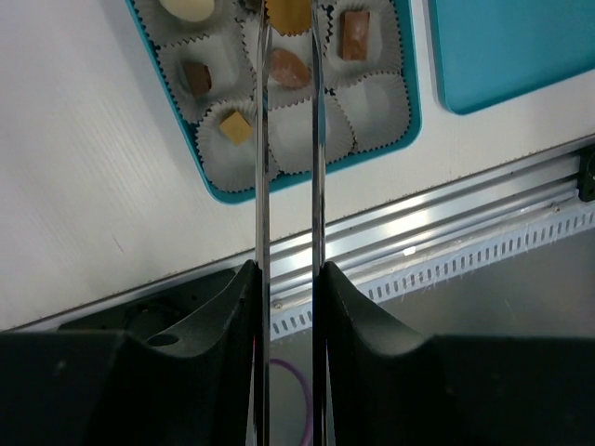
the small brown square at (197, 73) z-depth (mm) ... 281
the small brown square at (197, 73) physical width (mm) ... 19
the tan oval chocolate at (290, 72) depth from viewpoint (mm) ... 296
